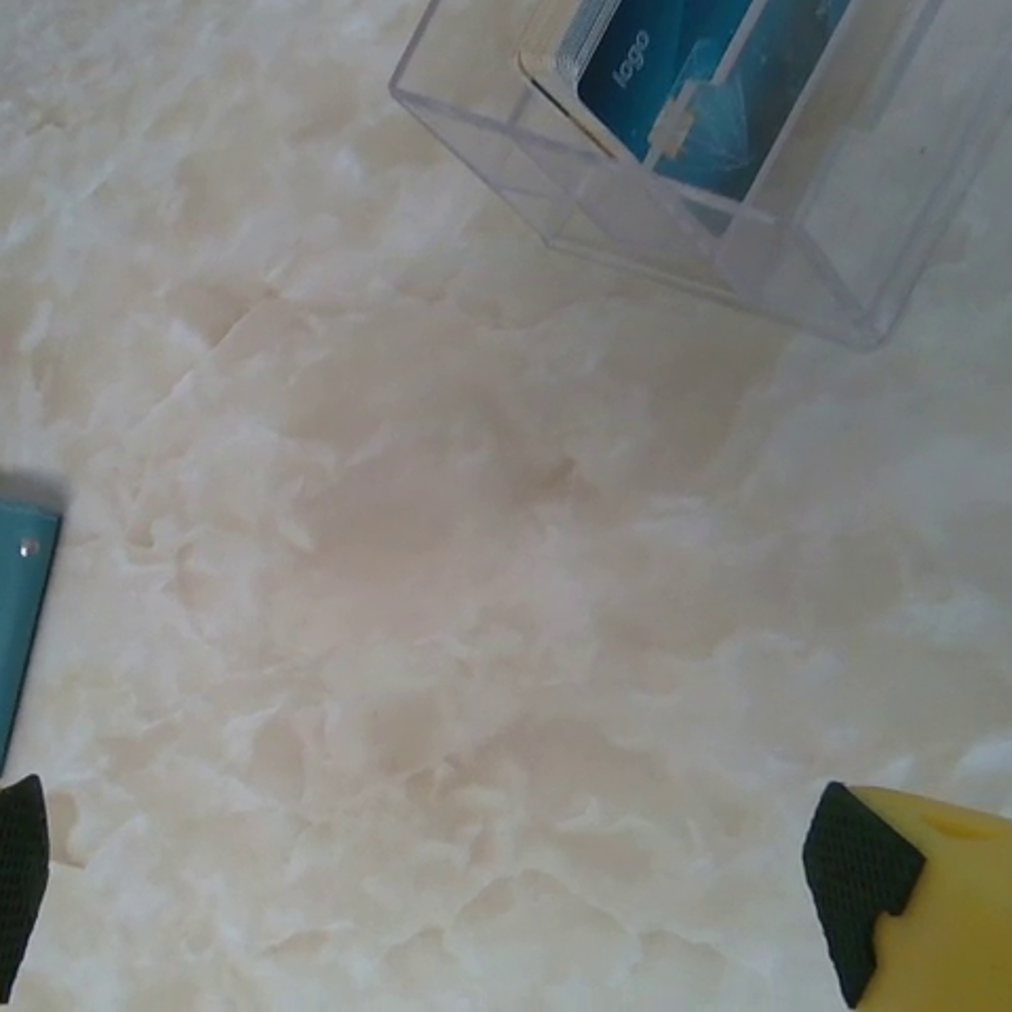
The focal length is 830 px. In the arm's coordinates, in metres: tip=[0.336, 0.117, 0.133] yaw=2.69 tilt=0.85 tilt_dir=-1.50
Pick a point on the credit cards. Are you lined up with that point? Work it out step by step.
Credit cards: at (692, 83)
Going straight down, the gripper lands at: (673, 778)
Gap right in the image ≈ 0.028 m
Gap up in the image ≈ 0.144 m
Image right, in the arm's axes = (cos(yaw), sin(yaw)) = (cos(2.69), sin(2.69)) = (-0.900, 0.436)
Image up, in the arm's axes = (-sin(yaw), cos(yaw)) = (-0.436, -0.900)
Move = gap right × image right + gap up × image up = 0.028 × (-0.900, 0.436) + 0.144 × (-0.436, -0.900) = (-0.088, -0.117) m
Goal = tip + move = (0.336, 0.117) + (-0.088, -0.117) = (0.248, 0.000) m
Distance to move = √((-0.088)² + (-0.117)²) = 0.146 m
Lined up (within 0.02 m)? 0.146 ≥ 0.02, so no
